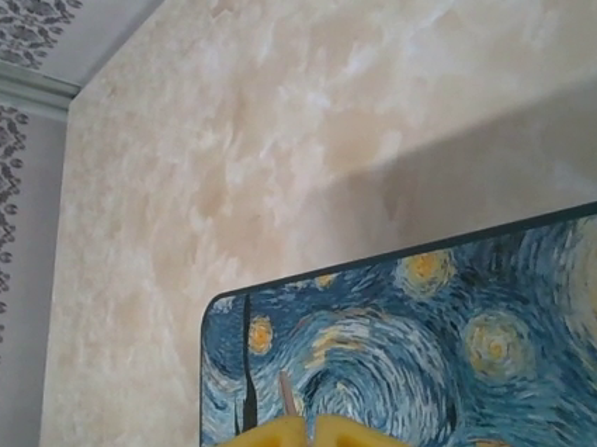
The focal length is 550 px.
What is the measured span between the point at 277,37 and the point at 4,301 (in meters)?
0.499

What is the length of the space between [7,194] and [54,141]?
93 millimetres

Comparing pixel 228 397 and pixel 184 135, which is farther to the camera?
pixel 184 135

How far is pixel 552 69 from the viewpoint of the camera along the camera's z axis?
0.195m

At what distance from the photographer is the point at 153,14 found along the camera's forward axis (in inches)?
19.95

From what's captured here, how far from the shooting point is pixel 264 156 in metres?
0.330

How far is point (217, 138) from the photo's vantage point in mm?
378

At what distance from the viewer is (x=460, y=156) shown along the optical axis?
221 mm

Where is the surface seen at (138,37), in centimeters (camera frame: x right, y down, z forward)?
(-15.3, -17.7, 53.2)

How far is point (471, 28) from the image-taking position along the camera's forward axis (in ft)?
0.739

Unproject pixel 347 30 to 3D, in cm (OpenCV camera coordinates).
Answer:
(2.6, -10.0, 28.7)

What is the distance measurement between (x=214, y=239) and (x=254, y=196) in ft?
0.163

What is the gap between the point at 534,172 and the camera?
19.4 centimetres

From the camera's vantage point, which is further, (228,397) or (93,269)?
(93,269)

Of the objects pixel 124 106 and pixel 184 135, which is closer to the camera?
pixel 184 135

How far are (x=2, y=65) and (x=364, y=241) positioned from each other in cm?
60.1

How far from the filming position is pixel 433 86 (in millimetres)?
237
